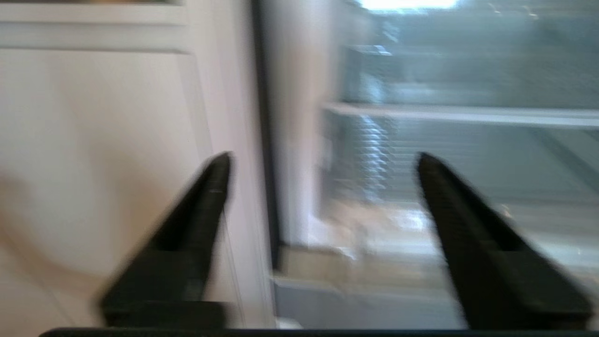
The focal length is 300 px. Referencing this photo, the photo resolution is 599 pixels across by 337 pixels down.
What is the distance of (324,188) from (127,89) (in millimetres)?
275

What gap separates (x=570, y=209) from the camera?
391mm

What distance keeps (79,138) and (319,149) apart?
0.330m

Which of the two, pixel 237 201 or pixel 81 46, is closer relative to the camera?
pixel 81 46

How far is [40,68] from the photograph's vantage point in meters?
0.361

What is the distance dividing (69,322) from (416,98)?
0.928m

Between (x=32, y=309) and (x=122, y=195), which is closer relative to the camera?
(x=122, y=195)

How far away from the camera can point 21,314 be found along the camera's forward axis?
0.764 m

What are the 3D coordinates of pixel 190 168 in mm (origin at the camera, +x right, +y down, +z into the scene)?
(-152, -1, 426)

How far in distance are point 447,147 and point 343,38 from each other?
18.1cm

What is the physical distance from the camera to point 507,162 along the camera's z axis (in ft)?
1.205

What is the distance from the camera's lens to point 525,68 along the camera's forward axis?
0.996ft

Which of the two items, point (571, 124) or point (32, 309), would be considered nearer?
point (571, 124)

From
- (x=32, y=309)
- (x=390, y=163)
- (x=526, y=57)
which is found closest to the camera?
(x=526, y=57)

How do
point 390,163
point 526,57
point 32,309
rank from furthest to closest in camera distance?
point 32,309
point 390,163
point 526,57

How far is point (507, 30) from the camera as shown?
28.5 centimetres

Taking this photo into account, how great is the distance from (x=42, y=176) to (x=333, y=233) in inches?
17.89

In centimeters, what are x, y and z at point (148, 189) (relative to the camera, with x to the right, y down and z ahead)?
(-22.8, 3.1, 45.6)

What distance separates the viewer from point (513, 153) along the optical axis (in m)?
0.360

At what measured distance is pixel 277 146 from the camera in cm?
36.9

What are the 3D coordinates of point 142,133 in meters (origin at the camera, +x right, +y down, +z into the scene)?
(-0.208, -0.047, 0.400)

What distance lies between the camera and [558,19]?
27.6 cm

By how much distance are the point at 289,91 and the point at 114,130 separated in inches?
9.71
